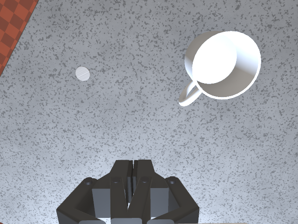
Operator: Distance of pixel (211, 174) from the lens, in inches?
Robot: 15.7 inches.
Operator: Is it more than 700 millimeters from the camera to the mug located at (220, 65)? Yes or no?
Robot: No.
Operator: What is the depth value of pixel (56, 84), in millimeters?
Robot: 343 millimeters.
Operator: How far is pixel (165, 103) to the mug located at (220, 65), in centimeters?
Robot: 10.5 centimeters.
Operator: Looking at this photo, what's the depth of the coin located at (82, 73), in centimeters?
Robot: 33.2 centimeters.
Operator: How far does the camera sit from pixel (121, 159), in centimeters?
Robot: 39.4 centimeters.
